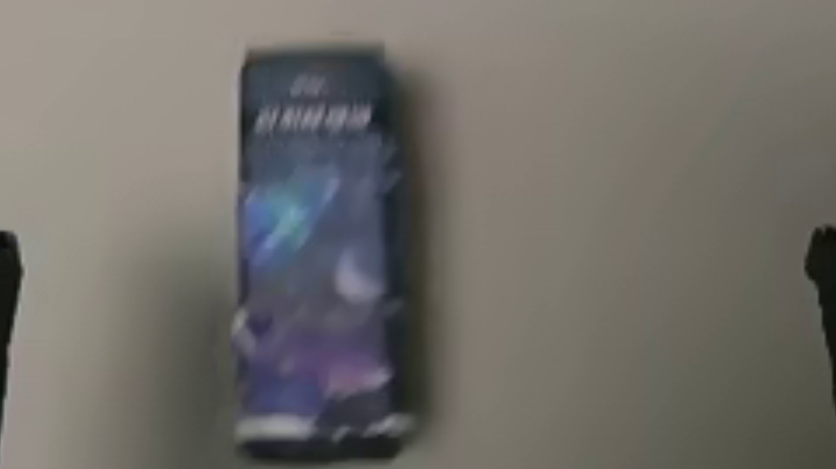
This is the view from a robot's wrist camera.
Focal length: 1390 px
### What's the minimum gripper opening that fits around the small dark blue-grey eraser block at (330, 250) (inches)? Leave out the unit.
0.7

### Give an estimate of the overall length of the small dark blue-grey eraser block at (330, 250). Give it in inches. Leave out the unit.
1.7

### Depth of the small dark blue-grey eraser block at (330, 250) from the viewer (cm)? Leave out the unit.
14.5

